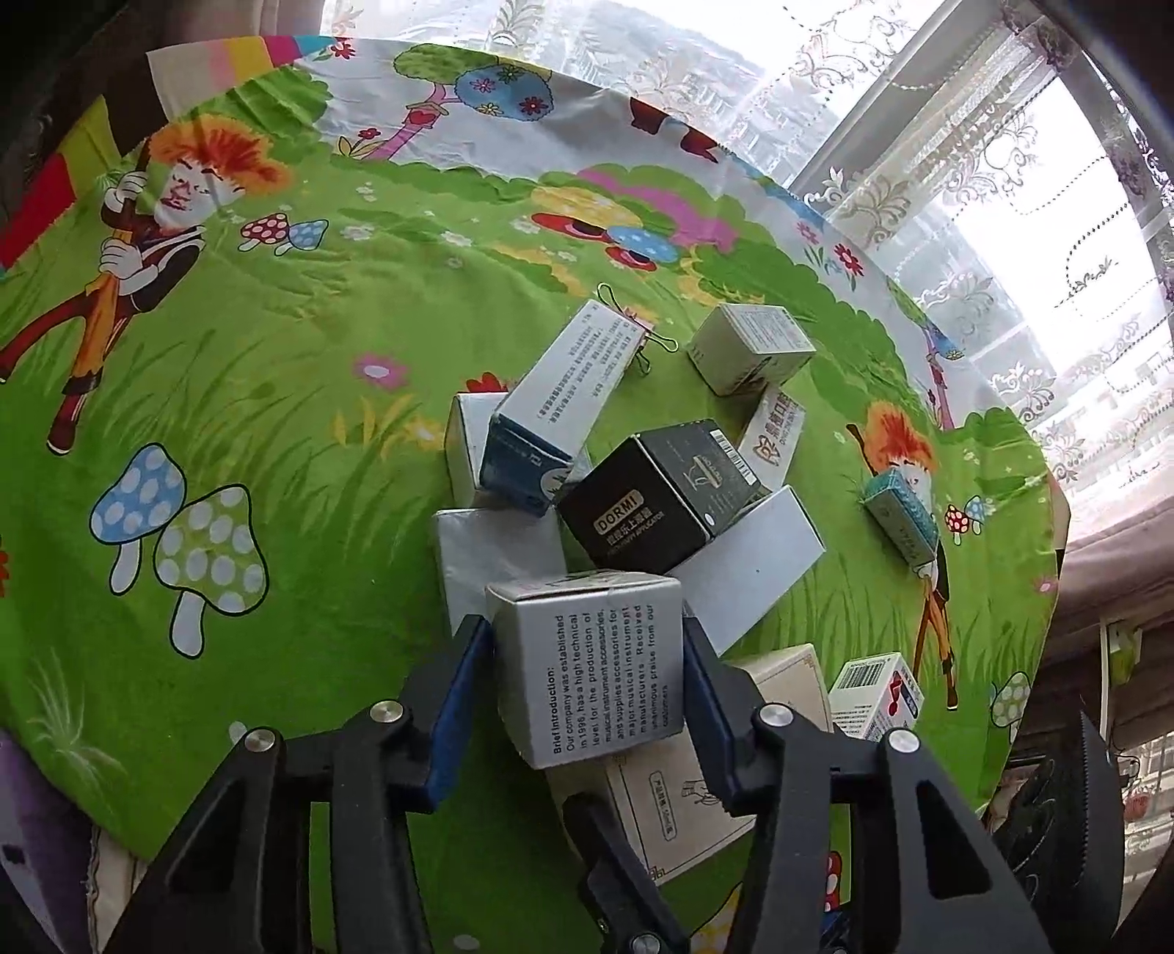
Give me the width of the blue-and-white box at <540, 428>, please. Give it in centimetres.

about 2.3 centimetres

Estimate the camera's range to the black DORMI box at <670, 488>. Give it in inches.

about 4.9 inches

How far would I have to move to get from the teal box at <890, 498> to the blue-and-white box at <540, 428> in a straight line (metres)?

about 0.258 metres

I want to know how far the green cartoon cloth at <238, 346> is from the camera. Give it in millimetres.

about 161 millimetres

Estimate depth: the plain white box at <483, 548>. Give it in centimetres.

about 13.6 centimetres

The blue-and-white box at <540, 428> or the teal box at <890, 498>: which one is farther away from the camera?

the teal box

